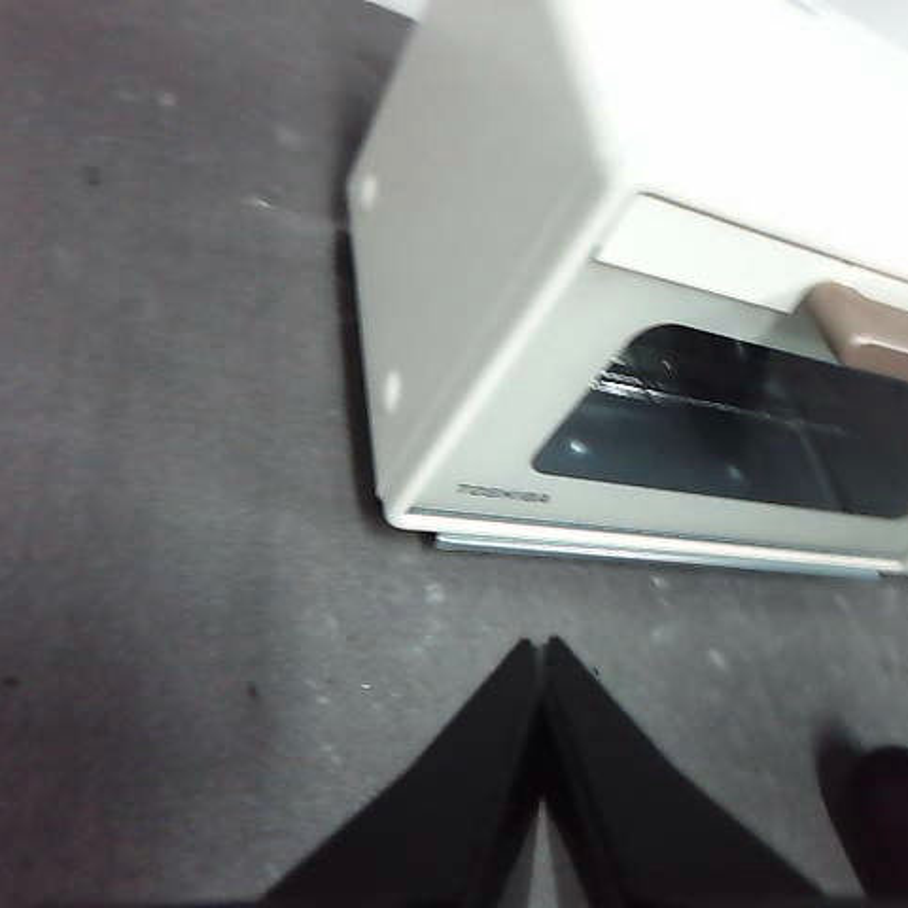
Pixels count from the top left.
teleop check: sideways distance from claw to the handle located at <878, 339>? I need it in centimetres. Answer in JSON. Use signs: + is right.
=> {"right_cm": 9.8}
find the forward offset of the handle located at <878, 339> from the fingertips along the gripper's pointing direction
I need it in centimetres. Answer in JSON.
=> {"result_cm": 14.6}
